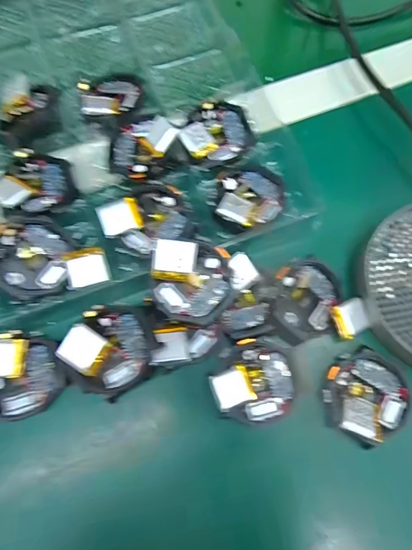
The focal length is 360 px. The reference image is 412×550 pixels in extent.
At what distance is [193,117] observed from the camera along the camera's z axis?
0.258m

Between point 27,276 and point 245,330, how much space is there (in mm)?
139

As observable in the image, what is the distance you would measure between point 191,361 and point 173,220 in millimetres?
91

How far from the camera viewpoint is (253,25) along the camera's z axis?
0.337m

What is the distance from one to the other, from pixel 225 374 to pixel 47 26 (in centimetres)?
32.0

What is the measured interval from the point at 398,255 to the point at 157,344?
0.171 m

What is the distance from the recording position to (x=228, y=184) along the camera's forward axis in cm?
24.9

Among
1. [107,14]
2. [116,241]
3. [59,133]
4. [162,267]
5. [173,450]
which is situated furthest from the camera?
[107,14]

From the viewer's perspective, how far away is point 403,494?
0.918ft

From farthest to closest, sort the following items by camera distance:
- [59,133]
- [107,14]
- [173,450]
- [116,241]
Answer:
[107,14], [173,450], [59,133], [116,241]

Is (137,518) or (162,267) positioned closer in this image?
(162,267)

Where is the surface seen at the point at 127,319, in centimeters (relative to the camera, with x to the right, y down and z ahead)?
(-4.5, 2.5, 20.3)

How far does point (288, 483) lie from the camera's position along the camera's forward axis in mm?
298

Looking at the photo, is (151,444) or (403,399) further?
(151,444)

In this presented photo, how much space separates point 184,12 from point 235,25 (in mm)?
54

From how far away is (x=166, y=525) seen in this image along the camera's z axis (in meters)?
0.256

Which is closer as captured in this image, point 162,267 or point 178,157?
point 162,267

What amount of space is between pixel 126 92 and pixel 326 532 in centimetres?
37.4

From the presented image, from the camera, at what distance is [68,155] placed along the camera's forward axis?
0.255 meters

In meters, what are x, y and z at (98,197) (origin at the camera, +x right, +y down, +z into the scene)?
(-0.076, -0.054, 0.252)

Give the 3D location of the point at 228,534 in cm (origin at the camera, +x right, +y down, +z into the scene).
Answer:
(1.7, 19.7, 27.2)

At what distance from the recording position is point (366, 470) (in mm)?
294

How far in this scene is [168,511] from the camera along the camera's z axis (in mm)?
261
